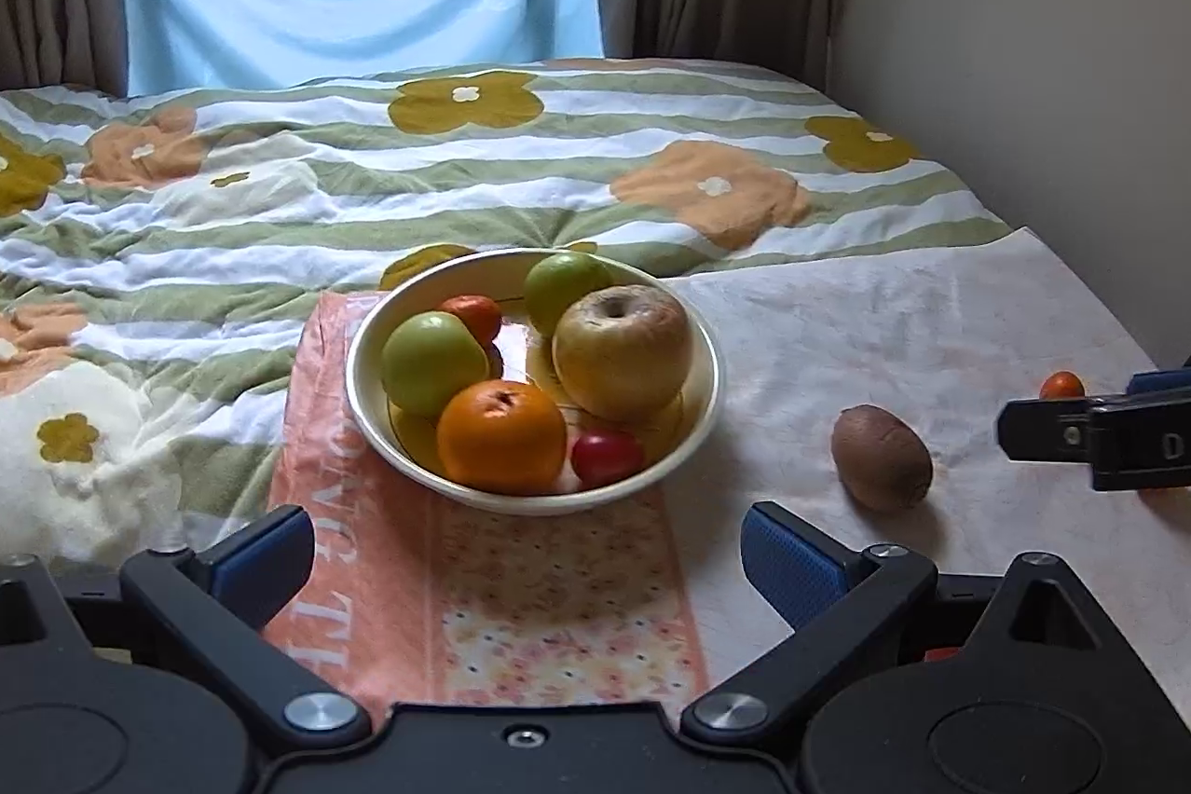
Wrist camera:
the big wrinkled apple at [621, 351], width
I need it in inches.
2.8 inches

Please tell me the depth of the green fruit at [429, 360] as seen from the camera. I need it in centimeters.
35.0 centimeters

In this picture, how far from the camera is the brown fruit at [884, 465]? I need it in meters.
0.319 meters

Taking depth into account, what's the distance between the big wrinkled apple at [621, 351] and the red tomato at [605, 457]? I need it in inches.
2.0 inches

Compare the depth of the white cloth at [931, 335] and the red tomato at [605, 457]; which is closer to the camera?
The red tomato

